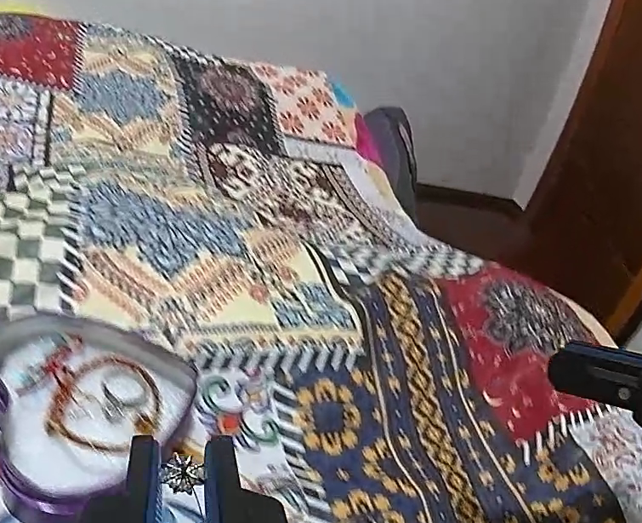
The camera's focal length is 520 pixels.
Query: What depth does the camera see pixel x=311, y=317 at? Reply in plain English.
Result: From the viewpoint of this photo, pixel x=311, y=317 is 12.4in away.
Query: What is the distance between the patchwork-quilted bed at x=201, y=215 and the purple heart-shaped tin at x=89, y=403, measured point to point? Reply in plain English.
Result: The estimated distance from the purple heart-shaped tin at x=89, y=403 to the patchwork-quilted bed at x=201, y=215 is 7.2in.
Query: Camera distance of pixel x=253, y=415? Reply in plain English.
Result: The scene depth at pixel x=253, y=415 is 10.6in.
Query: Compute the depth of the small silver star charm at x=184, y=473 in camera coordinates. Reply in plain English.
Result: Seen from the camera, the small silver star charm at x=184, y=473 lies at a depth of 8.7in.
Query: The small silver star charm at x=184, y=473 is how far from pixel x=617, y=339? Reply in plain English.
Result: Straight-line distance, pixel x=617, y=339 to the small silver star charm at x=184, y=473: 52.3in.
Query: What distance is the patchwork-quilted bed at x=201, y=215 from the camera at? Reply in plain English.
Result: Along the camera's viewing axis, the patchwork-quilted bed at x=201, y=215 is 14.3in out.
